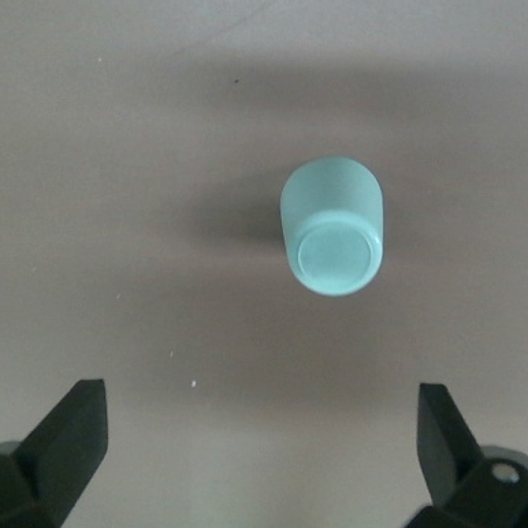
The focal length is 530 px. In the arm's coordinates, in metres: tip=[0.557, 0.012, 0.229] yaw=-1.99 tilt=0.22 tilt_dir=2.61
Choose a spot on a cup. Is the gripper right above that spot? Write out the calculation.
Cup: at (333, 227)
Where the gripper would land: (289, 202)
Offset right in the image ≈ 0.026 m
Offset up in the image ≈ -0.002 m
Image right, in the arm's axes = (cos(yaw), sin(yaw)) = (cos(-1.99), sin(-1.99)) = (-0.407, -0.913)
Image up, in the arm's axes = (-sin(yaw), cos(yaw)) = (0.913, -0.407)
Move = offset right × image right + offset up × image up = 0.026 × (-0.407, -0.913) + (-0.002) × (0.913, -0.407) = (-0.012, -0.023) m
New position = tip + move = (0.557, 0.012) + (-0.012, -0.023) = (0.545, -0.011) m
Distance to move = √((-0.012)² + (-0.023)²) = 0.026 m
Lined up (within 0.02 m)? 0.026 ≥ 0.02, so no
